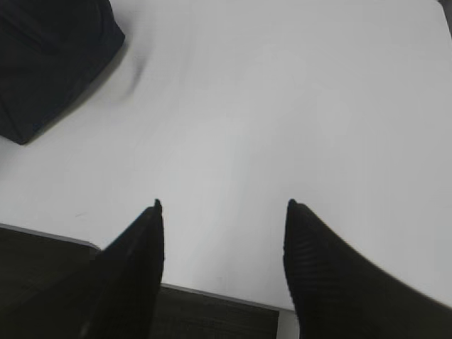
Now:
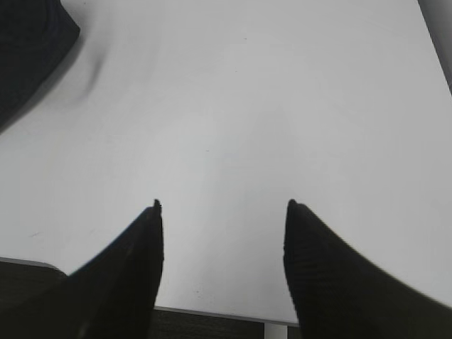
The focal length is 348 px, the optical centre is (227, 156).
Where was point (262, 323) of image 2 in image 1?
[277, 312]
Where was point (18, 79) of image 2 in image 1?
[71, 79]
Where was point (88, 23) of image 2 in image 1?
[133, 30]
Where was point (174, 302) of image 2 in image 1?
[199, 285]
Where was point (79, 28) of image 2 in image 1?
[124, 35]
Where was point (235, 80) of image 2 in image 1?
[264, 87]
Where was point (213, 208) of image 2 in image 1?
[237, 204]
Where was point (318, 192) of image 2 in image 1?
[336, 197]
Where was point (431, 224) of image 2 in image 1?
[443, 234]
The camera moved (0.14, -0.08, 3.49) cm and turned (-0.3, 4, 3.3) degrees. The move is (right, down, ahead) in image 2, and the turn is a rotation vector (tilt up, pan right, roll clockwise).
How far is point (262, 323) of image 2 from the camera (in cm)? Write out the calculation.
Match in image 1: (277, 312)
Lens distortion: small
With the camera's turn undone = (277, 312) rotated by (0.3, -4, -3.3) degrees = (261, 306)
Shift in y = 306 - 323 = -17 px
Pixels from centre = 306 - 156 = 150 px
Depth = (focal length * move down - pixels from centre * move ahead) / shift = (348 * (-0.08) - 150 * 3.49) / (-17) = (-27.84 - 523.5) / (-17) = -551.34 / (-17) = 32.4 cm
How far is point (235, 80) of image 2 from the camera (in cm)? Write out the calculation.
Match in image 1: (264, 87)
Lens distortion: small
With the camera's turn undone = (264, 87) rotated by (0.3, -4, -3.3) degrees = (236, 84)
Shift in y = 84 - 80 = 4 px, too small to triangulate
Depth ~ 47.0 cm
